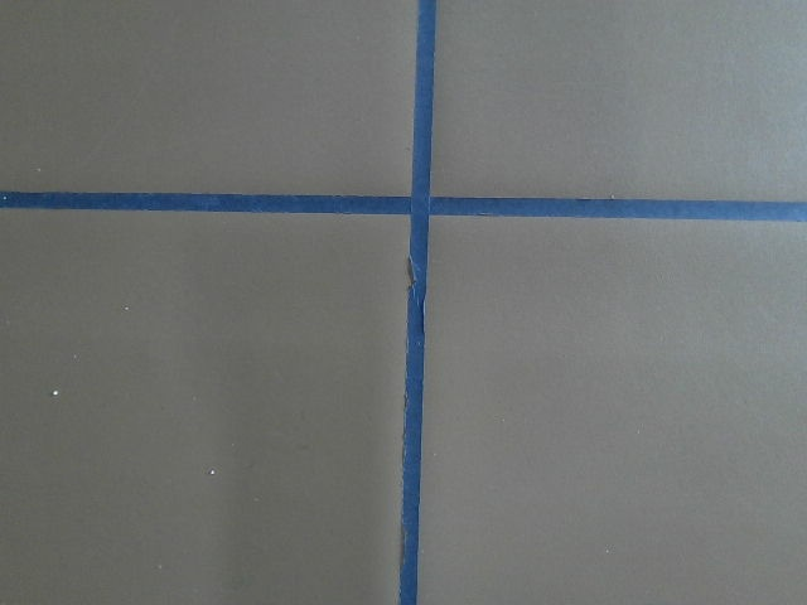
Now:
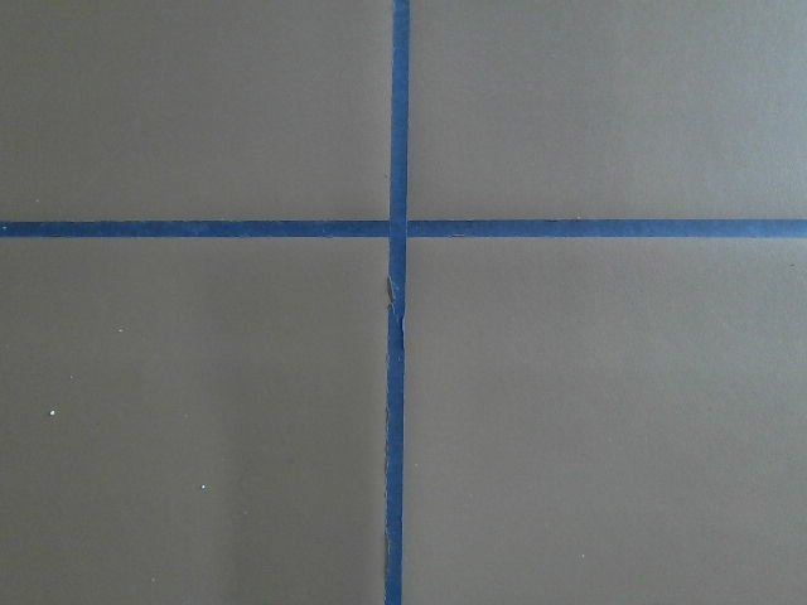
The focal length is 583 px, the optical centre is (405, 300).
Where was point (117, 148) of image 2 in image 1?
[123, 115]
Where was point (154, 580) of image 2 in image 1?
[161, 567]
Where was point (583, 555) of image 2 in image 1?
[607, 550]
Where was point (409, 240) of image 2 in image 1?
[431, 217]
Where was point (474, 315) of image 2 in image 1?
[499, 299]
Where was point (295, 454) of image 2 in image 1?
[309, 440]
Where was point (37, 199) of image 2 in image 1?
[38, 168]
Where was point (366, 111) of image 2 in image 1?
[388, 79]
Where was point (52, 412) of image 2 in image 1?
[55, 392]
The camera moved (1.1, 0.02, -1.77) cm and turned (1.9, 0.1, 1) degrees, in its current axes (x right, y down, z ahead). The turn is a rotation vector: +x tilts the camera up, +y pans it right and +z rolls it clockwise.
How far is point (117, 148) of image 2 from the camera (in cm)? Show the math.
Same point in image 1: (123, 115)
Lens distortion: small
Corrected for the turn = (123, 115) rotated by (-1.9, -0.1, -1) degrees = (122, 141)
Parallax in y = 141 - 148 = -7 px, too small to triangulate
Depth ≈ 35.6 cm
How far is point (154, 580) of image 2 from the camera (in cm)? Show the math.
Same point in image 1: (161, 567)
Lens distortion: small
Corrected for the turn = (161, 567) rotated by (-1.9, -0.1, -1) degrees = (161, 595)
Parallax in y = 595 - 580 = 15 px
Pixels from centre = 595 - 300 = 295 px
Depth = (focal length × move down - pixels from centre × move ahead) / parallax = (583 × 0.02 - 295 × (-1.77)) / 15 = (11.66 - (-522.15)) / 15 = 533.81 / 15 = 35.6 cm
